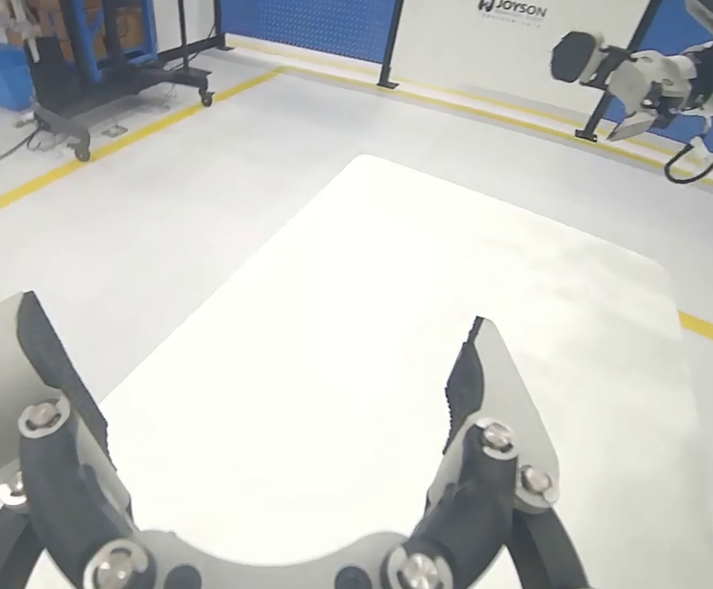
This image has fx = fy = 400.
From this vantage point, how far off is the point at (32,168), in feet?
Approx. 5.5ft.

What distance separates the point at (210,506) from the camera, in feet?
Approx. 1.0ft.

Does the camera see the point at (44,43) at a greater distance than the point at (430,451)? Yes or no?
Yes.

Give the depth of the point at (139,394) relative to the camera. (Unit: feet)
Approx. 1.2ft.

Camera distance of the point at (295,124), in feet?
Approx. 8.0ft.

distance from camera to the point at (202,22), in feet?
Approx. 10.3ft.

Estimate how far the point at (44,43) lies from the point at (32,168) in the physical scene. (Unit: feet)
Approx. 2.0ft.

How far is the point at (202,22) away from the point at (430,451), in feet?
Approx. 12.8ft.

